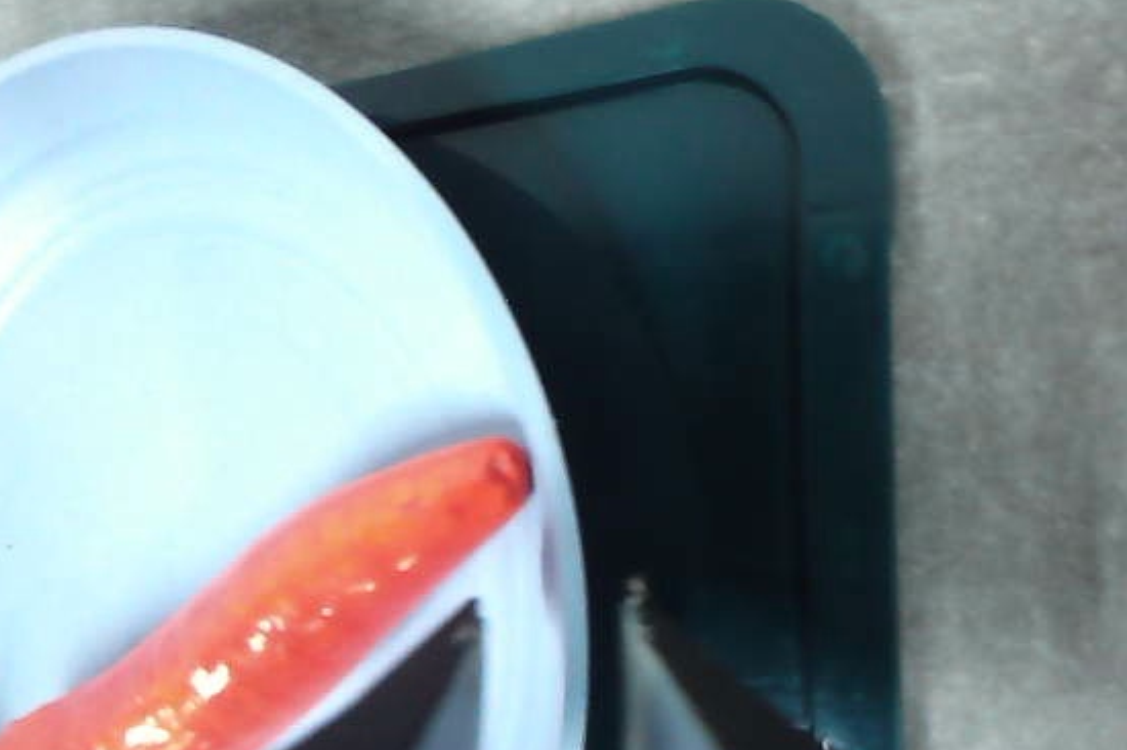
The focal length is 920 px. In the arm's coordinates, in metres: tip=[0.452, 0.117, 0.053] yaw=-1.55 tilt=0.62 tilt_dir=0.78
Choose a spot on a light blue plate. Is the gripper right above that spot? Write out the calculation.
Light blue plate: at (150, 324)
Where the gripper would land: (575, 661)
Gap right in the picture ≈ -0.099 m
Gap up in the picture ≈ 0.056 m
Picture right, in the arm's axes = (cos(yaw), sin(yaw)) = (cos(-1.55), sin(-1.55)) = (0.021, -1.000)
Picture up, in the arm's axes = (-sin(yaw), cos(yaw)) = (1.000, 0.021)
Move = gap right * picture right + gap up * picture up = -0.099 * (0.021, -1.000) + 0.056 * (1.000, 0.021) = (0.054, 0.100) m
Goal = tip + move = (0.452, 0.117) + (0.054, 0.100) = (0.506, 0.217) m
Distance to move = sqrt(0.054^2 + 0.100^2) = 0.114 m
Lined up (within 0.02 m)? 0.114 >= 0.02, so no
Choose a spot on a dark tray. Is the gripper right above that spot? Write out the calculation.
Dark tray: at (746, 324)
Where the gripper would land: (575, 661)
Gap right in the picture ≈ 0.019 m
Gap up in the picture ≈ 0.050 m
Picture right, in the arm's axes = (cos(yaw), sin(yaw)) = (cos(-1.55), sin(-1.55)) = (0.021, -1.000)
Picture up, in the arm's axes = (-sin(yaw), cos(yaw)) = (1.000, 0.021)
Move = gap right * picture right + gap up * picture up = 0.019 * (0.021, -1.000) + 0.050 * (1.000, 0.021) = (0.050, -0.018) m
Goal = tip + move = (0.452, 0.117) + (0.050, -0.018) = (0.502, 0.099) m
Distance to move = sqrt(0.050^2 + (-0.018)^2) = 0.053 m
Lined up (within 0.02 m)? 0.053 >= 0.02, so no
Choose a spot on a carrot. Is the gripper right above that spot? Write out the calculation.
Carrot: at (232, 654)
Where the gripper would land: (575, 661)
Gap right in the picture ≈ -0.055 m
Gap up in the picture ≈ -0.003 m
Picture right, in the arm's axes = (cos(yaw), sin(yaw)) = (cos(-1.55), sin(-1.55)) = (0.021, -1.000)
Picture up, in the arm's axes = (-sin(yaw), cos(yaw)) = (1.000, 0.021)
Move = gap right * picture right + gap up * picture up = -0.055 * (0.021, -1.000) + (-0.003) * (1.000, 0.021) = (-0.004, 0.055) m
Goal = tip + move = (0.452, 0.117) + (-0.004, 0.055) = (0.448, 0.172) m
Distance to move = sqrt((-0.004)^2 + 0.055^2) = 0.055 m
Lined up (within 0.02 m)? 0.055 >= 0.02, so no
